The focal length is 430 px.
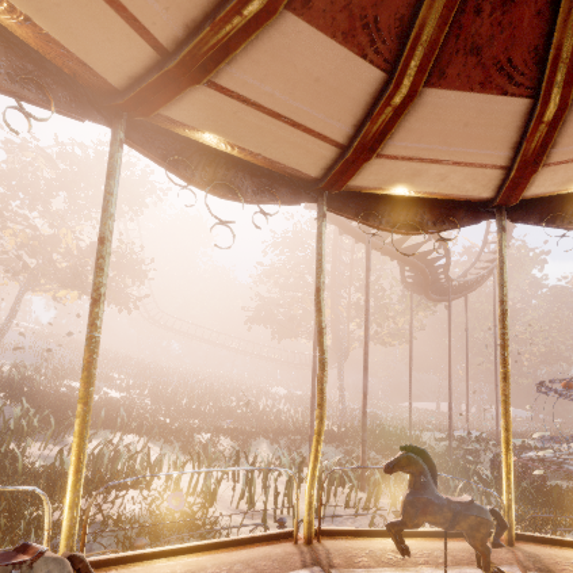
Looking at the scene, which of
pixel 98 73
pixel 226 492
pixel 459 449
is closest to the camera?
pixel 98 73

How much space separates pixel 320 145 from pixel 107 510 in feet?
24.0

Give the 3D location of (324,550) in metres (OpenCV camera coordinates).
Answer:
(0.33, 2.30, 3.48)

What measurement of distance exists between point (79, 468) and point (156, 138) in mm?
2718

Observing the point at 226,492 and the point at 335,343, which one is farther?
the point at 335,343

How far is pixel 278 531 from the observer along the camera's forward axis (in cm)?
376

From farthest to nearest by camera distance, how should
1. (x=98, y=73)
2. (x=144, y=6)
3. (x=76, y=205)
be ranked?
1. (x=76, y=205)
2. (x=98, y=73)
3. (x=144, y=6)

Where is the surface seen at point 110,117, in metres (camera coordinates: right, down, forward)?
(-1.39, -1.33, 3.89)

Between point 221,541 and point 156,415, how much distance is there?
2337 cm

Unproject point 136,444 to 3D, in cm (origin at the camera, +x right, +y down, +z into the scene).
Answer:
(-591, 639, 1721)

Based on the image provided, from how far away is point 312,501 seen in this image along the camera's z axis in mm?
3717

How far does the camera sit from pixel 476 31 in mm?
2896

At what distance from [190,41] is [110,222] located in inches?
53.4

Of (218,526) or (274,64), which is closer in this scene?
(274,64)

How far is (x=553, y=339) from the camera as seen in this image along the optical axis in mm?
72156

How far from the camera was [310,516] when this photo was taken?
3.68 m

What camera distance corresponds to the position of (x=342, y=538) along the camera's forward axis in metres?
3.82

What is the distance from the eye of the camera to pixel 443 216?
15.6 feet

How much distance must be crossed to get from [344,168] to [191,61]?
1.54m

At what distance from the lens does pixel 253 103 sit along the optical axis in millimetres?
3355

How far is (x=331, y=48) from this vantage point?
290cm

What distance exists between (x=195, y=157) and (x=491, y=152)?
256 centimetres

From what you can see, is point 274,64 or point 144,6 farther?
point 274,64
